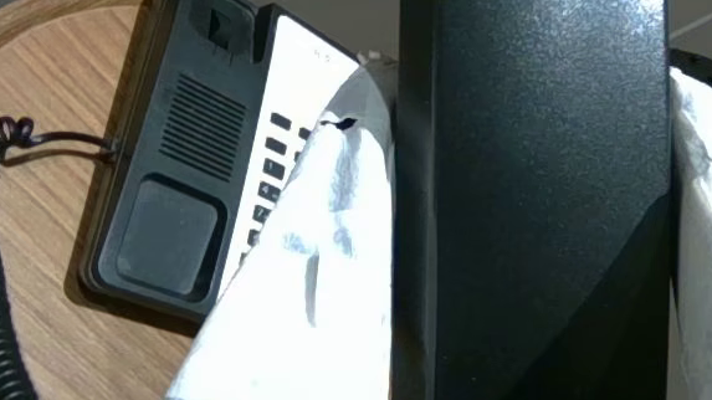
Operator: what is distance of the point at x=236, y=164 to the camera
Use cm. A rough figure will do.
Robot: 49 centimetres from the camera.
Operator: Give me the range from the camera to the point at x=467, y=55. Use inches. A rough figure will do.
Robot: 4 inches or so.
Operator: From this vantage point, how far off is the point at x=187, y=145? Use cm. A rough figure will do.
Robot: The point at x=187, y=145 sits about 47 centimetres away.
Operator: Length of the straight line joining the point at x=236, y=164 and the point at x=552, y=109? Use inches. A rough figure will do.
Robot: That's roughly 16 inches.
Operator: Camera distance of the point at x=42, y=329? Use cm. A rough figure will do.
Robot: The depth is 42 centimetres.
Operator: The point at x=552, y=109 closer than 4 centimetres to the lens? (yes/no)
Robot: no
